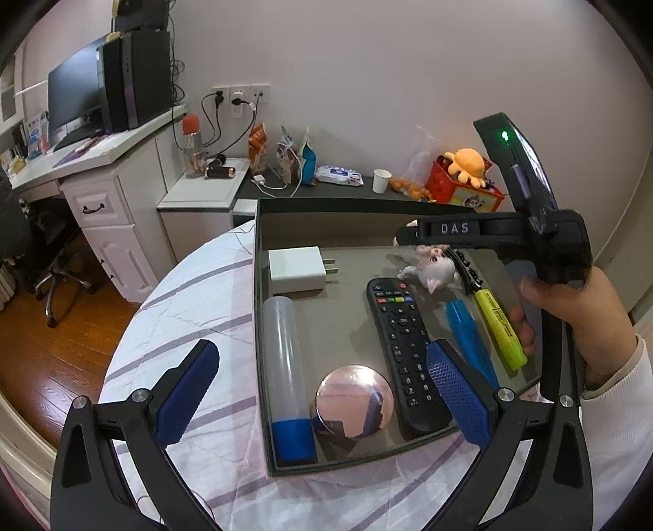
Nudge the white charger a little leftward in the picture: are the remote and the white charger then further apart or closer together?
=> Further apart.
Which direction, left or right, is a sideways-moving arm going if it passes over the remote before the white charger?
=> Left.
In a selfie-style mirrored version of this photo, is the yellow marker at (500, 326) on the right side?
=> No.
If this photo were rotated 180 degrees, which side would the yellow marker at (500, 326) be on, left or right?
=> Left.
